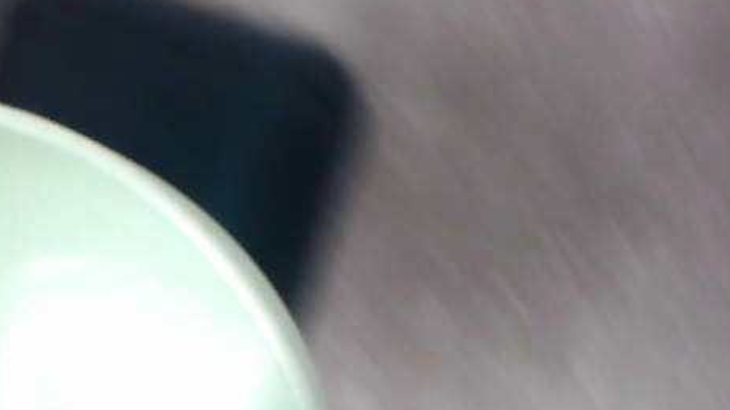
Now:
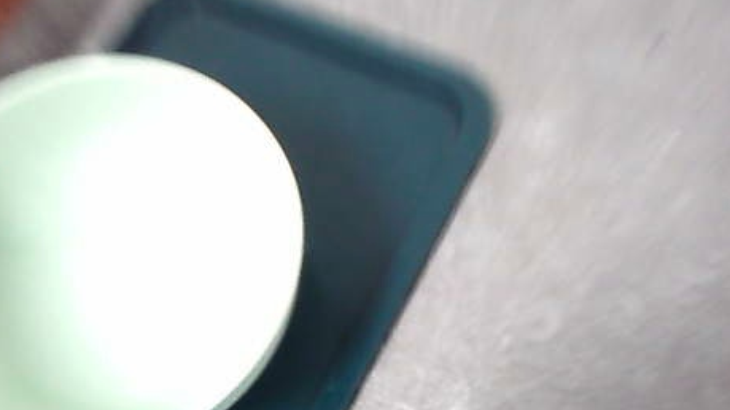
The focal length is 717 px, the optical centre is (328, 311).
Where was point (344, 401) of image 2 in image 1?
out of view
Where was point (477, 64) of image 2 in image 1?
[346, 38]
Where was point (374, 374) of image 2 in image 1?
hidden
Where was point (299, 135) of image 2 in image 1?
[180, 145]
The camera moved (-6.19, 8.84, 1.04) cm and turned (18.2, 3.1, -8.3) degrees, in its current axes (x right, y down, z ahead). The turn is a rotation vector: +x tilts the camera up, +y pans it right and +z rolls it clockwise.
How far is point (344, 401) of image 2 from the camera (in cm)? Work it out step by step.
In image 1: out of view, so can't triangulate
Depth by eye ≈ 24.8 cm
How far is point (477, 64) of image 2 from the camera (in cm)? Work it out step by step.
In image 1: (346, 38)
Lens distortion: small
With the camera's turn undone = (346, 38) rotated by (-18.2, -3.1, 8.3) degrees = (328, 280)
Disparity in y = 280 - 64 = 216 px
Pixels from centre = 280 - 311 = -31 px
Depth = (focal length · move down - pixels from centre · move ahead) / disparity = (717 · 8.84 - (-31) · 1.04) / 216 = (6338.28 - (-32.24)) / 216 = 6370.52 / 216 = 29.5 cm
